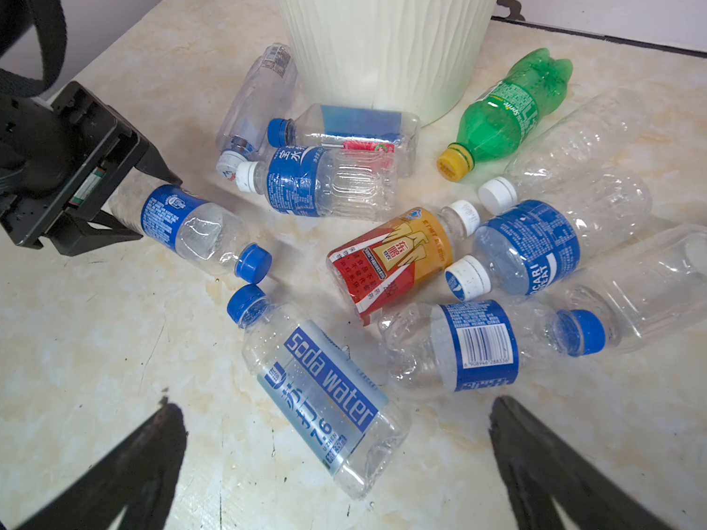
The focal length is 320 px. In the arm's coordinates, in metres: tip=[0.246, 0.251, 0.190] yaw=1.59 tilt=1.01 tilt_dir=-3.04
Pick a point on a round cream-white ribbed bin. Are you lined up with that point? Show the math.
Round cream-white ribbed bin: pixel (385, 30)
Spot straight below the gripper: (360, 426)
Error right in the picture ≈ 0.040 m
Error up in the picture ≈ 0.268 m
Picture right, in the arm's axes = (cos(yaw), sin(yaw)) = (cos(1.59), sin(1.59)) = (-0.019, 1.000)
Picture up, in the arm's axes = (-sin(yaw), cos(yaw)) = (-1.000, -0.019)
Move = error right × picture right + error up × picture up = 0.040 × (-0.019, 1.000) + 0.268 × (-1.000, -0.019) = (-0.269, 0.035) m
Goal = tip + move = (0.246, 0.251) + (-0.269, 0.035) = (-0.023, 0.286) m
Length of the move = √((-0.269)² + 0.035²) = 0.271 m
Lined up (within 0.02 m)? 0.271 ≥ 0.02, so no
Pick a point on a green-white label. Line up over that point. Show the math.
Green-white label: pixel (507, 94)
Spot straight below the gripper: (360, 426)
Error right in the picture ≈ 0.154 m
Error up in the picture ≈ 0.254 m
Picture right, in the arm's axes = (cos(yaw), sin(yaw)) = (cos(1.59), sin(1.59)) = (-0.019, 1.000)
Picture up, in the arm's axes = (-sin(yaw), cos(yaw)) = (-1.000, -0.019)
Move = error right × picture right + error up × picture up = 0.154 × (-0.019, 1.000) + 0.254 × (-1.000, -0.019) = (-0.257, 0.149) m
Goal = tip + move = (0.246, 0.251) + (-0.257, 0.149) = (-0.011, 0.400) m
Length of the move = √((-0.257)² + 0.149²) = 0.297 m
Lined up to begin with (within 0.02 m)? 0.297 ≥ 0.02, so no
